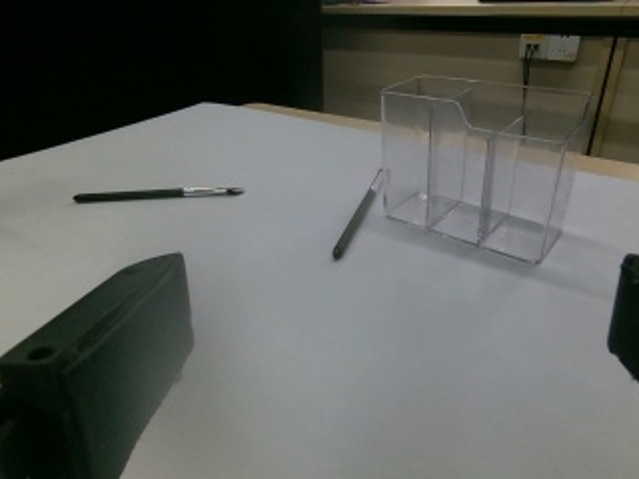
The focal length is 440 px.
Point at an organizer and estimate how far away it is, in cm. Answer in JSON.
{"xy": [480, 136], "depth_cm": 27.0}
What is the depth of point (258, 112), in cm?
63.4
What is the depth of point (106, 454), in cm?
6.4
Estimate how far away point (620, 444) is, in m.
0.179
